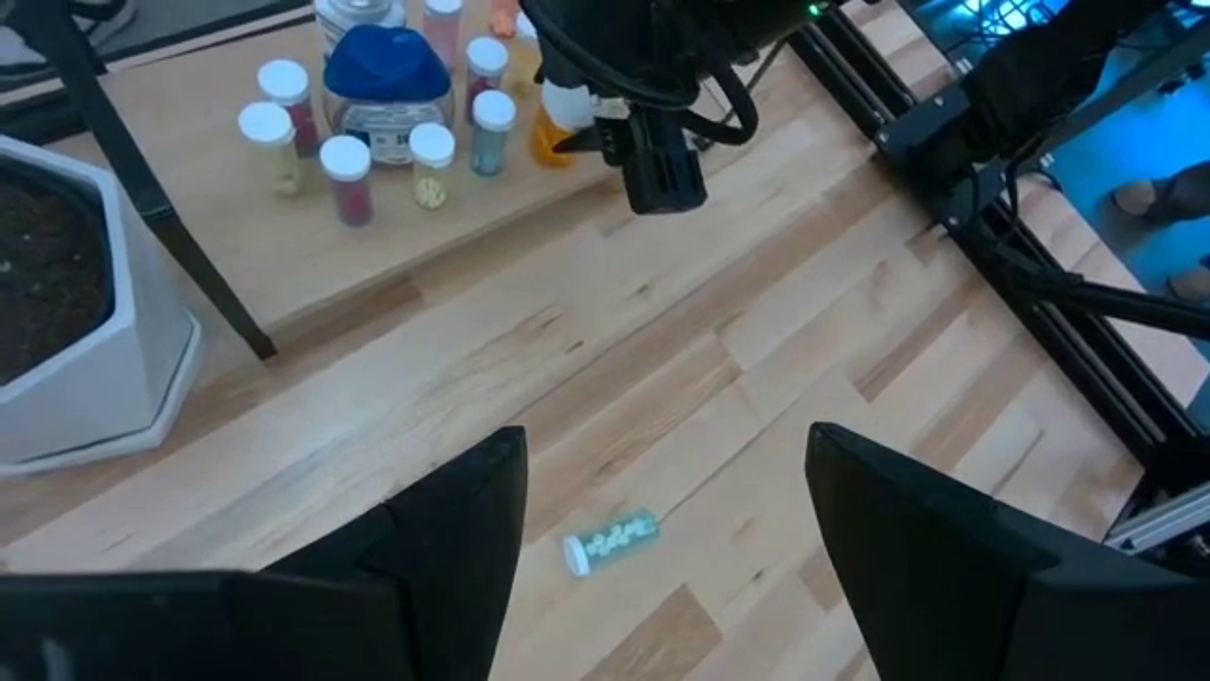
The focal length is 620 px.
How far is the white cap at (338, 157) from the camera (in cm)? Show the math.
Real size ≈ 2.6 cm
Endpoints: (320, 157), (369, 157)
Size in pixels = 369 - 320 = 49 px
Depth = focal length × real size / size in pixels = 620 × 2.6 / 49 = 32.9 cm
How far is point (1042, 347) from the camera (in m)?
0.608
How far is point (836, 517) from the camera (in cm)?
9.4
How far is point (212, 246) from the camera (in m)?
0.369
